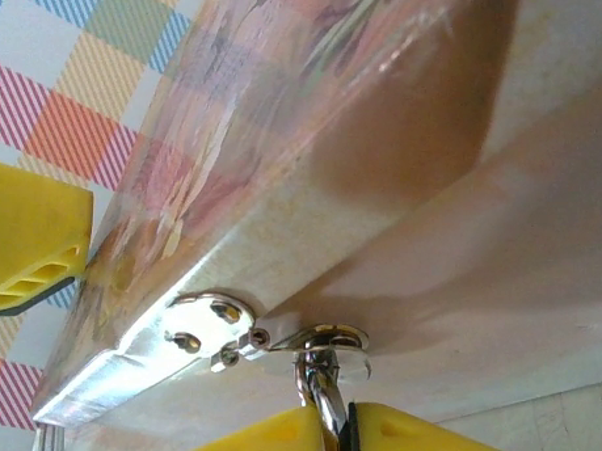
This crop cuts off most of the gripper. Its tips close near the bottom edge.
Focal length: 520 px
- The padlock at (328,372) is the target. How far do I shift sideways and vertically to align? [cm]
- 0.2 cm to the left, 1.1 cm up
